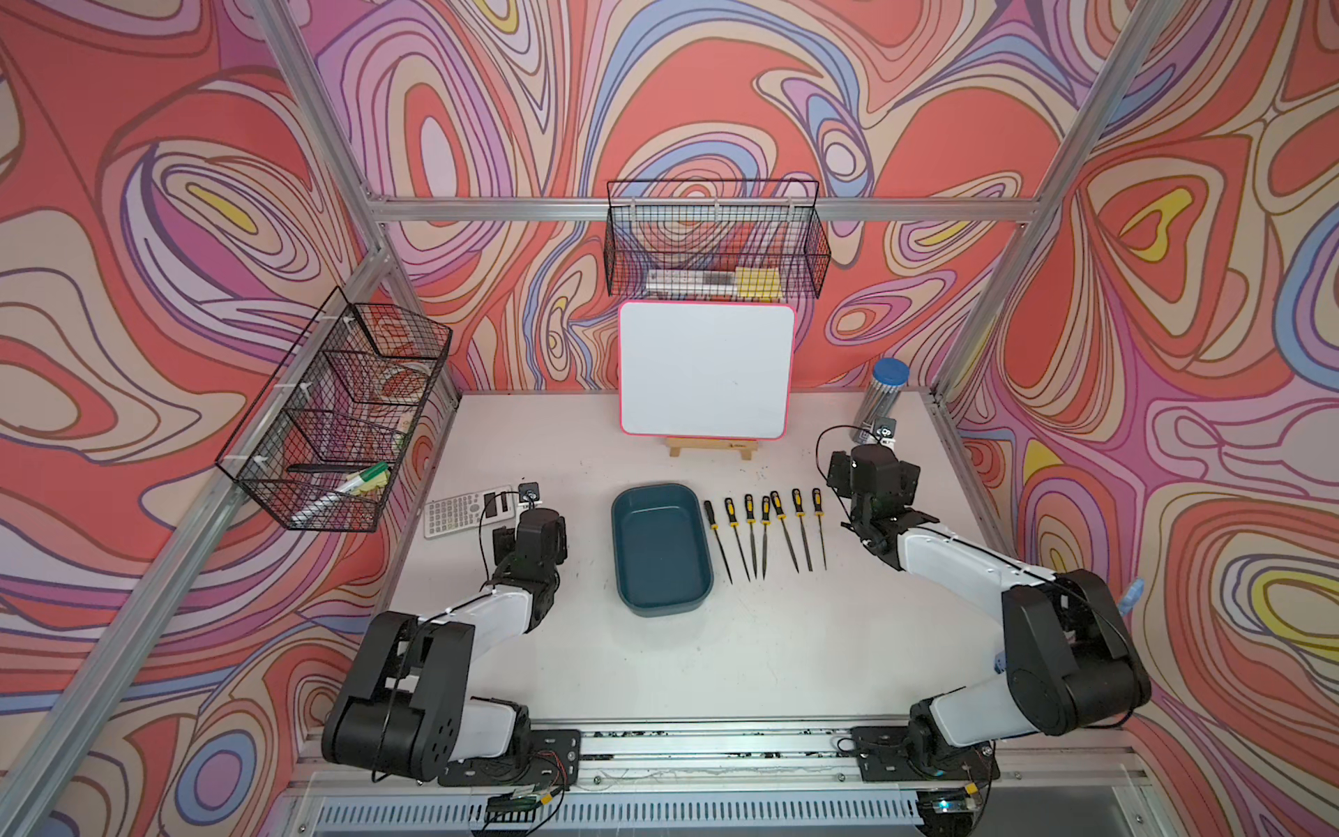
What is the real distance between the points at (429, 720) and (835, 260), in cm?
98.8
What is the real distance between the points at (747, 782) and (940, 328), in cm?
97.8
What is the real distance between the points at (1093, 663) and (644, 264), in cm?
90.0
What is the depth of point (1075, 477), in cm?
84.4
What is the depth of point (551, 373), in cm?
122.2
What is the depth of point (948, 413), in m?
1.242
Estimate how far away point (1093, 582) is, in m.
0.471
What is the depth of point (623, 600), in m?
0.838
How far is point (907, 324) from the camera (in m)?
1.130
